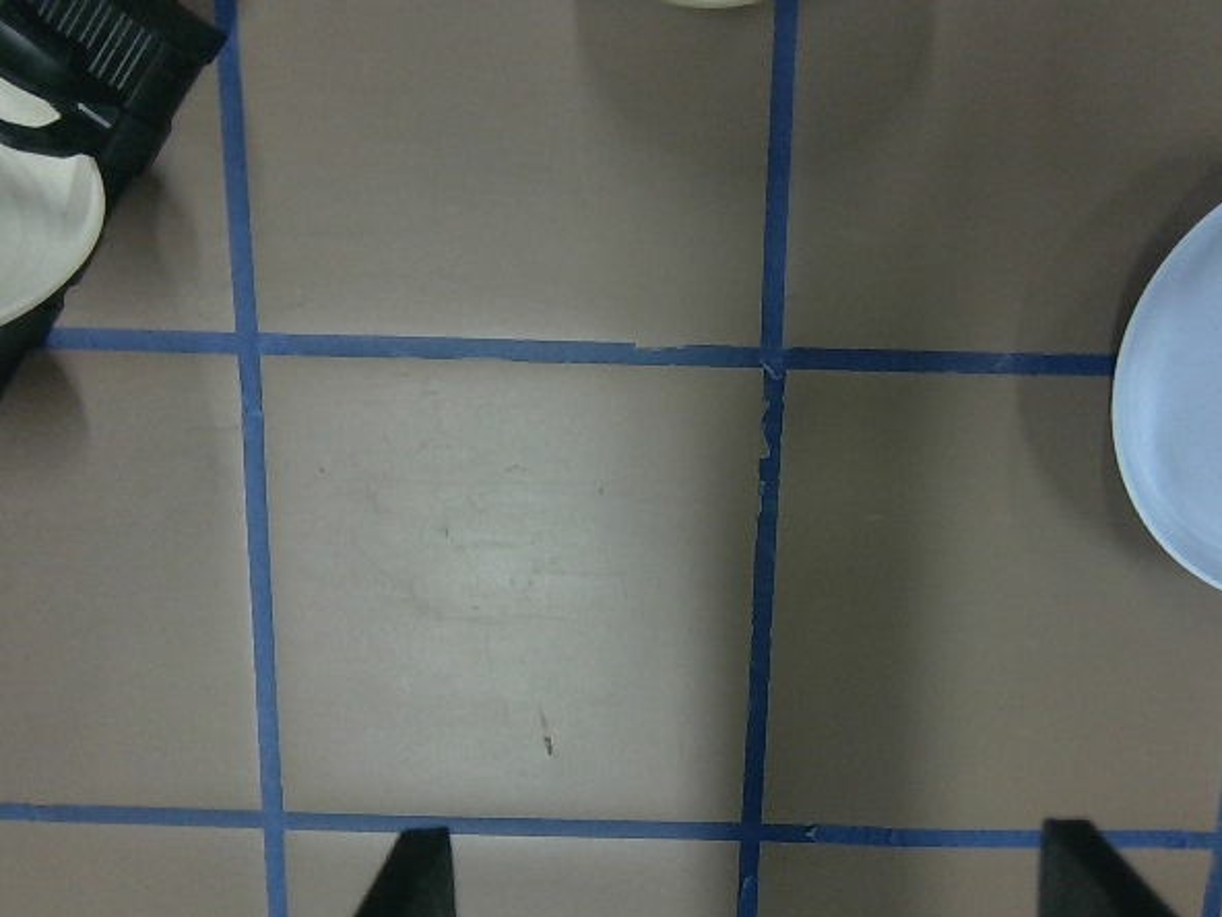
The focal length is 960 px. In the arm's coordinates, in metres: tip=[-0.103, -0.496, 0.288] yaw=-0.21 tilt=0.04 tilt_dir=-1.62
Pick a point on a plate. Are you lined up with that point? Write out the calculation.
Plate: pixel (1218, 372)
Going straight down, the gripper lands at: (692, 524)
Error right in the picture: about 0.241 m
Error up in the picture: about 0.067 m
Picture right, in the arm's axes = (cos(yaw), sin(yaw)) = (cos(-0.21), sin(-0.21)) = (0.978, -0.208)
Picture up, in the arm's axes = (-sin(yaw), cos(yaw)) = (0.208, 0.978)
Move = error right * picture right + error up * picture up = 0.241 * (0.978, -0.208) + 0.067 * (0.208, 0.978) = (0.250, 0.015) m
Goal = tip + move = (-0.103, -0.496) + (0.250, 0.015) = (0.147, -0.481) m
Distance to move = sqrt(0.250^2 + 0.015^2) = 0.250 m
Lined up (within 0.02 m)? 0.250 >= 0.02, so no
